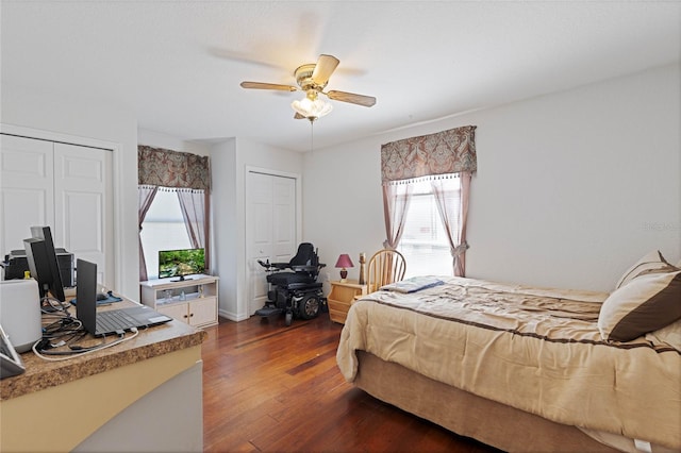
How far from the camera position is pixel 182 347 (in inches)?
46.3

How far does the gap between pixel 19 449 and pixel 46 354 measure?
0.27 metres

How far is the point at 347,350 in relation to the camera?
240 cm

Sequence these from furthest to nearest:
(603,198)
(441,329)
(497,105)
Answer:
(497,105) > (603,198) > (441,329)

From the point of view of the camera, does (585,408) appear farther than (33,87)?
No

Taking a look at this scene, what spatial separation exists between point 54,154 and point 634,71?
519 cm

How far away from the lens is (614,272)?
8.68 feet

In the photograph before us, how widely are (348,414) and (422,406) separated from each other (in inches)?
20.6

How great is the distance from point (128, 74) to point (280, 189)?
261cm

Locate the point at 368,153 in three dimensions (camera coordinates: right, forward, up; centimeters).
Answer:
(40, 436, 102)

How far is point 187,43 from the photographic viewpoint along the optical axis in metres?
2.11

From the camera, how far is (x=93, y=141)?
3.16m

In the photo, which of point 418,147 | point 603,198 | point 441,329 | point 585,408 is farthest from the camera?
point 418,147

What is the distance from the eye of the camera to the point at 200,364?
1249mm

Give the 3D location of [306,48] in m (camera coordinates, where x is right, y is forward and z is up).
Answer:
(-0.24, 2.18, 1.25)

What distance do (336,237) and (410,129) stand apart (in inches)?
73.6

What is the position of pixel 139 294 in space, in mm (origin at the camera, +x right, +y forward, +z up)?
(-2355, 3639, -793)

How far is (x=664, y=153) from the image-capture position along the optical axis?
96.3 inches

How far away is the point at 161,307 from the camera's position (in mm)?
3660

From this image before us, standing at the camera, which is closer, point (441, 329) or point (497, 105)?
point (441, 329)

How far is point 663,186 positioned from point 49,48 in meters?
4.68

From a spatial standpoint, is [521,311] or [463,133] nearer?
[521,311]

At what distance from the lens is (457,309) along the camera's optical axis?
214cm
